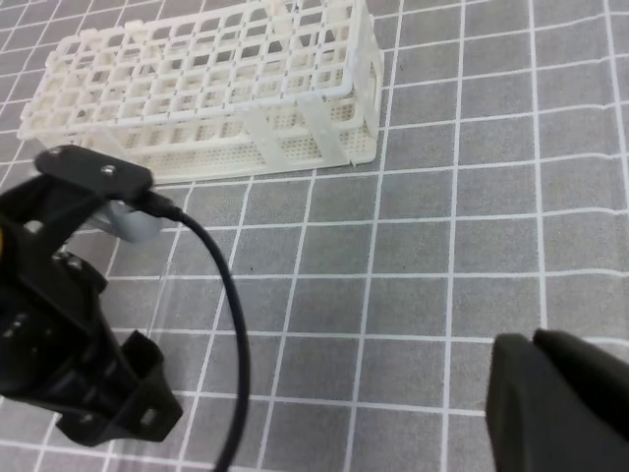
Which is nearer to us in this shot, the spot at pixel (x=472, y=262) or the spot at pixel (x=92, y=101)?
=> The spot at pixel (x=472, y=262).
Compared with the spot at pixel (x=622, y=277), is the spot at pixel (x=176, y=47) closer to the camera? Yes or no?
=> No.
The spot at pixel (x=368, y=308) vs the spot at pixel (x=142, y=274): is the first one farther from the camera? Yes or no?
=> No.
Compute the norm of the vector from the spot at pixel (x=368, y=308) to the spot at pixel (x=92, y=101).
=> 243 mm.
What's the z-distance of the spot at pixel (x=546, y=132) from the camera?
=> 368 mm.
